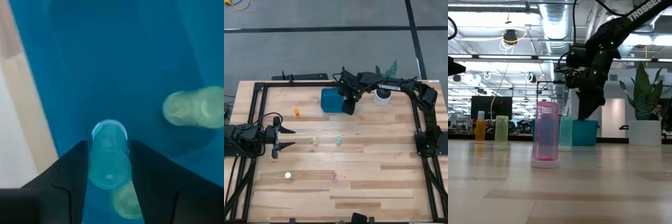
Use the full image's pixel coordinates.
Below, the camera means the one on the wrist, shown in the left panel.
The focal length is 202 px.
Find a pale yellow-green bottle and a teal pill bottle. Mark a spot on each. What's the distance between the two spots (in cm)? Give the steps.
Pale yellow-green bottle: pixel (199, 107), depth ≈ 11.1 cm
Teal pill bottle: pixel (108, 155), depth ≈ 9.3 cm
Difference in the image plane ≈ 5.6 cm
Depth difference = 11.1 - 9.3 = 1.8 cm
Distance = √(difference in the image plane² + depth difference²) = √(5.6² + 1.8²) = 5.9 cm
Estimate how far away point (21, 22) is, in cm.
17.9
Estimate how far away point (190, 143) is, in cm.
16.9
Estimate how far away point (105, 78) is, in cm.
17.5
